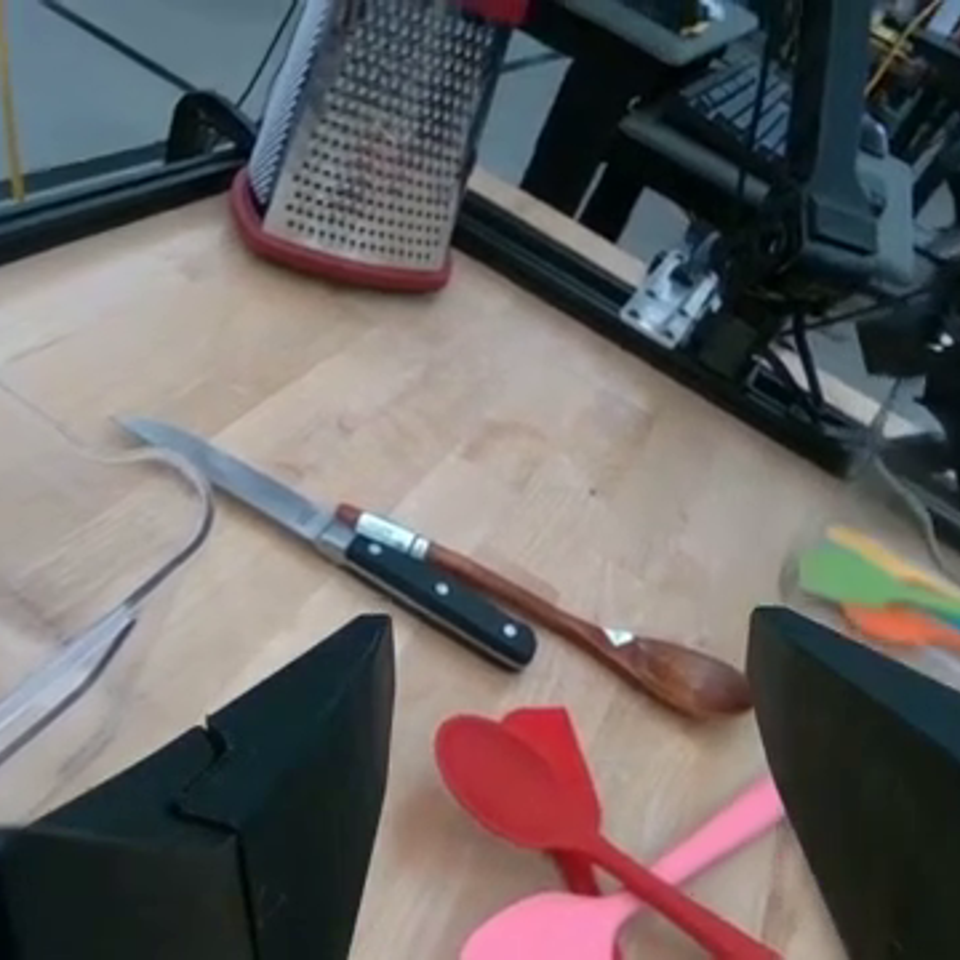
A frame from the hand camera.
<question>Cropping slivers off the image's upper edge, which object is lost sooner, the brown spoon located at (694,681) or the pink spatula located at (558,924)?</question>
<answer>the brown spoon</answer>
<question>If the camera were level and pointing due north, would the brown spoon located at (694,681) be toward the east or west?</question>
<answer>east</answer>
